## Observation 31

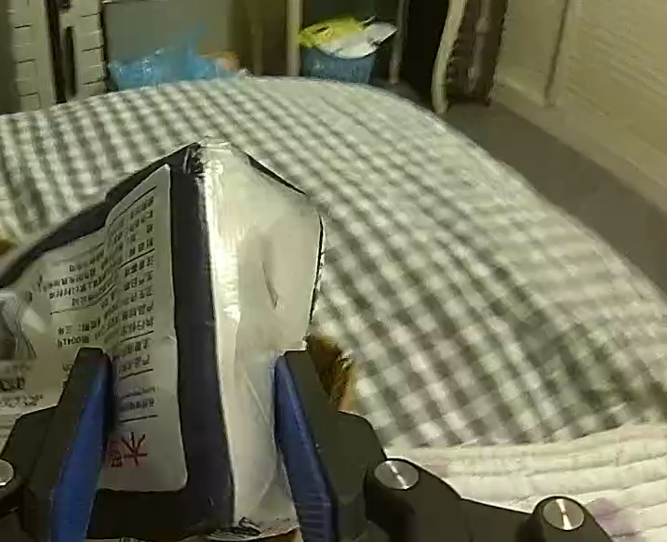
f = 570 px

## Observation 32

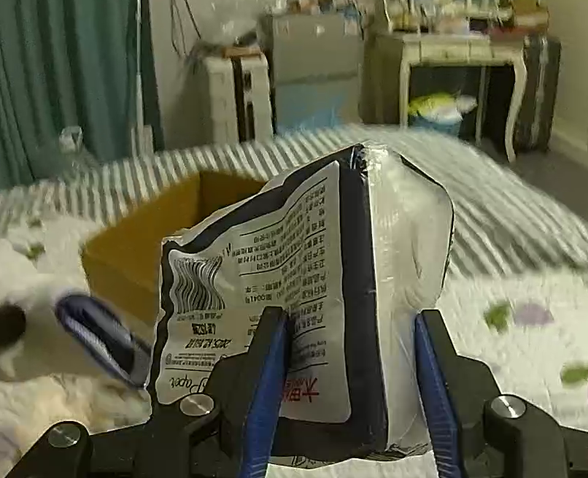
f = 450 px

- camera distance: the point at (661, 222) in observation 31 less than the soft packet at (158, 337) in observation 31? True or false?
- false
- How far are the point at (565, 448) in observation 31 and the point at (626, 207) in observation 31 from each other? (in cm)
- roughly 177.9 cm
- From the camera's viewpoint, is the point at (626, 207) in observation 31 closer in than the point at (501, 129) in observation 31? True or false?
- true
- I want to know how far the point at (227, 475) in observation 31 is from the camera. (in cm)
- roughly 9.2 cm
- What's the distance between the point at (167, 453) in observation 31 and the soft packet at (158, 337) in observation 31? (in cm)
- roughly 2.1 cm
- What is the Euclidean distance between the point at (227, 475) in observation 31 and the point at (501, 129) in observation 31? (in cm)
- roughly 220.3 cm
